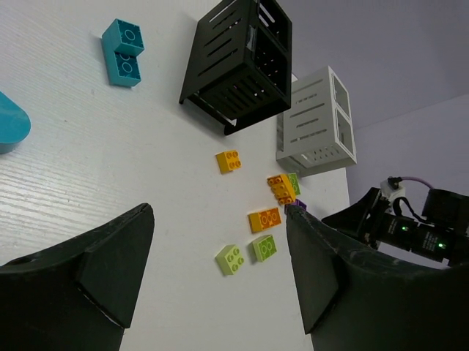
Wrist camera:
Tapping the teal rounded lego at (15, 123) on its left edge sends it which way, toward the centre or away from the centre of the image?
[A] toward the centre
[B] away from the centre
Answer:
A
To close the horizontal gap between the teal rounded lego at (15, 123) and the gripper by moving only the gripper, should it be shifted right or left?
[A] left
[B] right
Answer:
A
